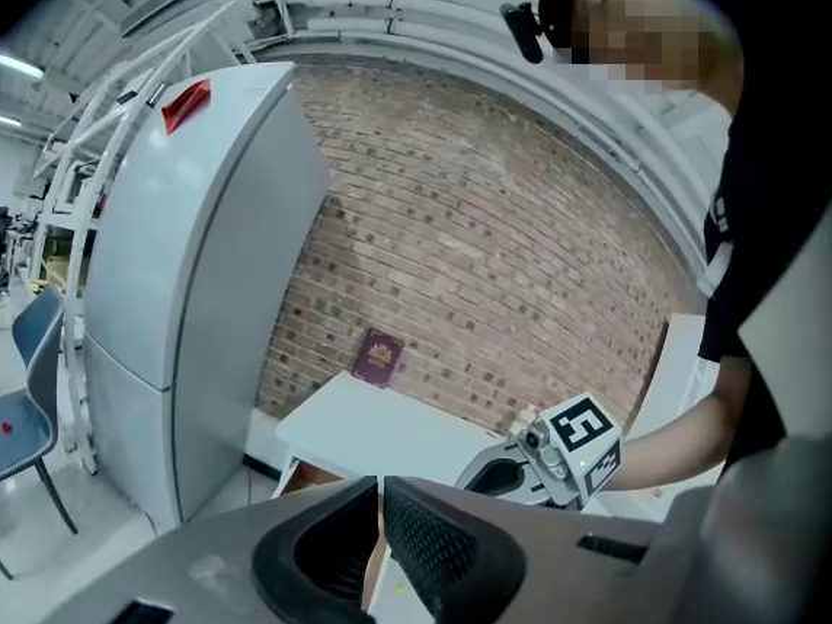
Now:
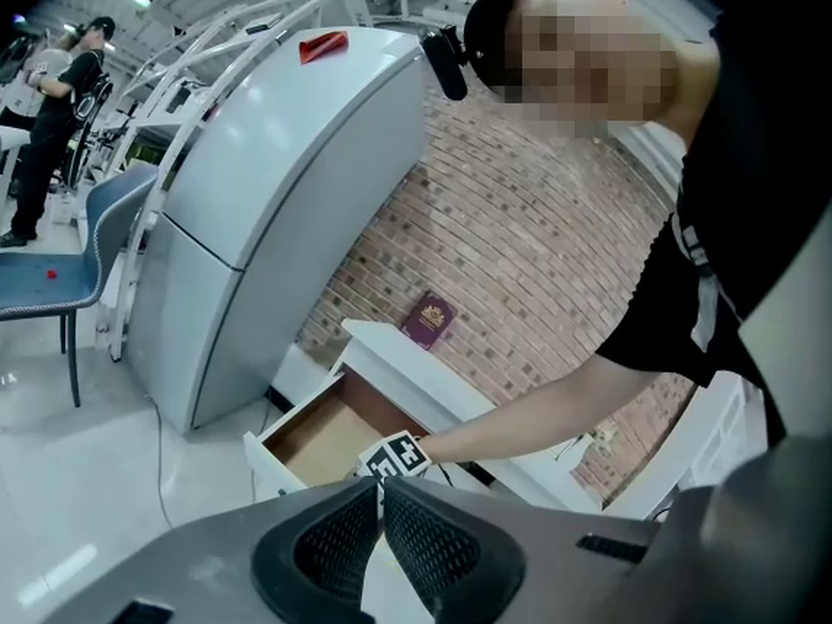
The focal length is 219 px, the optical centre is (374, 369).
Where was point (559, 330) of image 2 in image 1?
[511, 331]
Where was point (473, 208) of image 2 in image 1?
[396, 229]
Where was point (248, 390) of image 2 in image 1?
[225, 465]
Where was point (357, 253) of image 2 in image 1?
[290, 306]
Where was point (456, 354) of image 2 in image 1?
[414, 382]
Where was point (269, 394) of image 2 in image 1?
[246, 462]
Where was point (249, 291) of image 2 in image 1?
[187, 396]
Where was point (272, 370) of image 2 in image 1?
[242, 438]
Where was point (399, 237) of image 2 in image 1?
[327, 280]
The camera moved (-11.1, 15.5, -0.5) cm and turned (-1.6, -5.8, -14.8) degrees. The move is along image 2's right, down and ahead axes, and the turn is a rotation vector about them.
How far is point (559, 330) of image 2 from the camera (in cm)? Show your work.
Match in image 1: (511, 331)
Lens distortion: too large to triangulate
Estimated depth ≈ 82.0 cm
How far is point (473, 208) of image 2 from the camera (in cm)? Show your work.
Match in image 1: (396, 229)
Lens distortion: too large to triangulate
Estimated depth ≈ 79.8 cm
